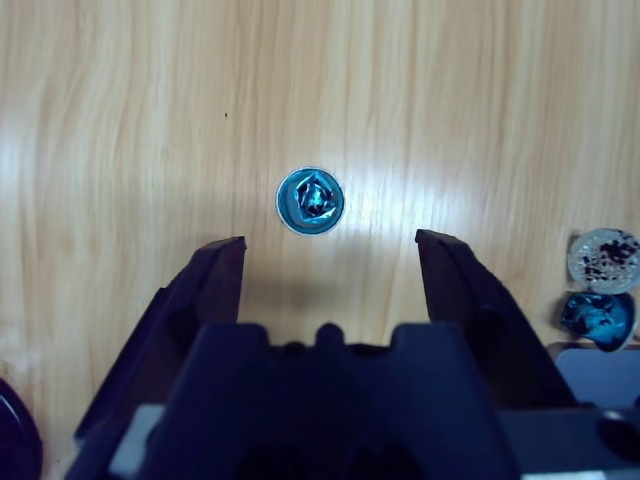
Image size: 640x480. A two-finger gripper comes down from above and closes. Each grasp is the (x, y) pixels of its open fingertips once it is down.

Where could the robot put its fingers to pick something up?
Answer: [[289, 164], [328, 241]]

